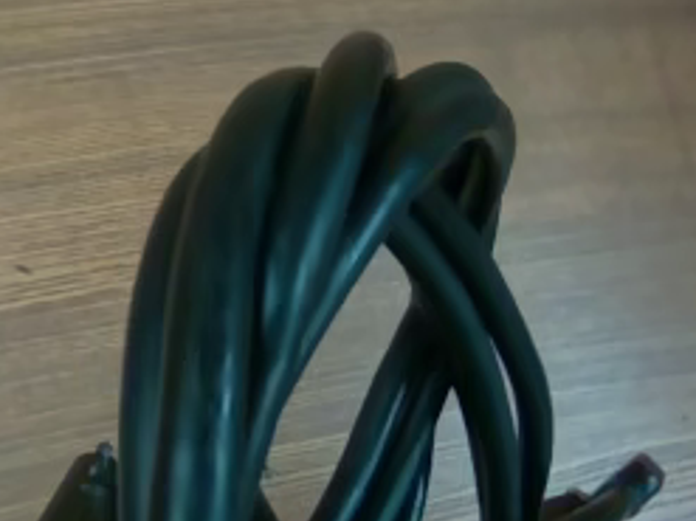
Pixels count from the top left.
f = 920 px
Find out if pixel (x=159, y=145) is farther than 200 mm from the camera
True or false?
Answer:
True
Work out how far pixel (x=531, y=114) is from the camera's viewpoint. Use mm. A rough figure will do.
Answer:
512
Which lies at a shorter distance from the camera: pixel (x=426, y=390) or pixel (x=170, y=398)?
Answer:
pixel (x=170, y=398)
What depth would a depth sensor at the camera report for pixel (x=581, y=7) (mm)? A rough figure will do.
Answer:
544
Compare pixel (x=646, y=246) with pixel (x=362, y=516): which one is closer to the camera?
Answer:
pixel (x=362, y=516)
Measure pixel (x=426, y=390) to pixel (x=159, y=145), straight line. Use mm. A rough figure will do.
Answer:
296
